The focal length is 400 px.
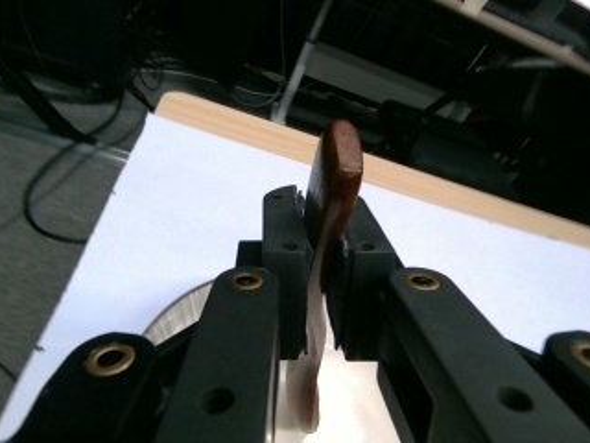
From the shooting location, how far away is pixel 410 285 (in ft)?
0.24

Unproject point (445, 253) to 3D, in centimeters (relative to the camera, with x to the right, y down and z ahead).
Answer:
(14.8, 3.2, 39.8)

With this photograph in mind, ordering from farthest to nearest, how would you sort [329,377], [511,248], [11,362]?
[11,362], [511,248], [329,377]

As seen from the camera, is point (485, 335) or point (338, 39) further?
point (338, 39)

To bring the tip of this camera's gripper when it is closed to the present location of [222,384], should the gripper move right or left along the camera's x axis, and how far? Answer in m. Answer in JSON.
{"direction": "left", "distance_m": 0.016}

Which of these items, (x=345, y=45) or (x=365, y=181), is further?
(x=345, y=45)

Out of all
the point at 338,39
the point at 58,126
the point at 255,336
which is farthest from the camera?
the point at 338,39

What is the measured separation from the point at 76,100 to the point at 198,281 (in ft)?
4.75

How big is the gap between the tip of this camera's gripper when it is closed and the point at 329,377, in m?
0.14

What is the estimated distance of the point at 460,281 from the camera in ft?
1.22

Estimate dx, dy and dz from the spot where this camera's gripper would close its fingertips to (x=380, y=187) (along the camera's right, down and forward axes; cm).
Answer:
(8.7, -4.0, 33.1)

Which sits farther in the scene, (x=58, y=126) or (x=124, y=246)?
(x=58, y=126)

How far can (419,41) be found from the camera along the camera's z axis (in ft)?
6.27

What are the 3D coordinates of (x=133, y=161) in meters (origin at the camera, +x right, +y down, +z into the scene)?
(-0.131, -0.049, 0.321)

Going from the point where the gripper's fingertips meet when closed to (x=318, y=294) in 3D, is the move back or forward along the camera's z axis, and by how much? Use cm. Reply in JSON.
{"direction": "back", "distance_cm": 1.8}

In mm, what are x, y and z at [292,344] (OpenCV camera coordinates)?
(-1, 26, 86)

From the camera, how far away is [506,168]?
4.307 feet

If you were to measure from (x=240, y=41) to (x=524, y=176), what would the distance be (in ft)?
3.75

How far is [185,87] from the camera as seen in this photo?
1783 mm

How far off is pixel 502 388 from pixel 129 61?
5.667 feet

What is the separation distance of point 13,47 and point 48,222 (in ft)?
2.31

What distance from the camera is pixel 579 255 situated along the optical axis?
1.656 feet

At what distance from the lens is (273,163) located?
0.40m

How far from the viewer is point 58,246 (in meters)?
0.99

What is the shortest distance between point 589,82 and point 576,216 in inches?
20.53

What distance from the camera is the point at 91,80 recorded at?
4.690ft

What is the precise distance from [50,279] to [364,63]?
4.661 ft
